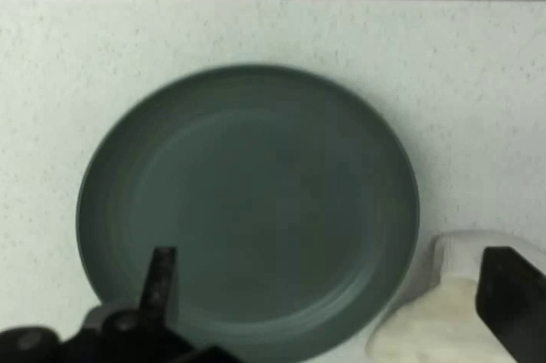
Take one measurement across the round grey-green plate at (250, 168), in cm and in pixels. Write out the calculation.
Real size ~ 24.9 cm
Opposite edges: (104, 140), (402, 277)
Apparent size = sqrt((402 - 104)**2 + (277 - 140)**2) = 328 px
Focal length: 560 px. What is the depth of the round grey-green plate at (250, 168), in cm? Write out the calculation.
Distance from the camera = focal length * real size / apparent size = 560 * 24.9 / 328 = 42.5 cm
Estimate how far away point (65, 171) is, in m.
0.43
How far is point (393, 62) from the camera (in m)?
0.40
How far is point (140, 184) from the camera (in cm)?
43.0
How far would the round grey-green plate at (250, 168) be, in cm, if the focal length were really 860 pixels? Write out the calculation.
Distance from the camera = focal length * real size / apparent size = 860 * 24.9 / 328 = 65.3 cm
